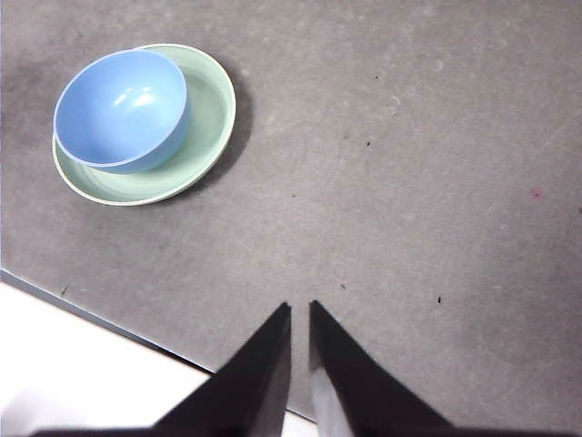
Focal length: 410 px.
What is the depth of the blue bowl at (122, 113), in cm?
41.6
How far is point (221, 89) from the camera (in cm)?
44.5
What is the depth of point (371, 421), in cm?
6.7
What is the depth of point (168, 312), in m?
0.375
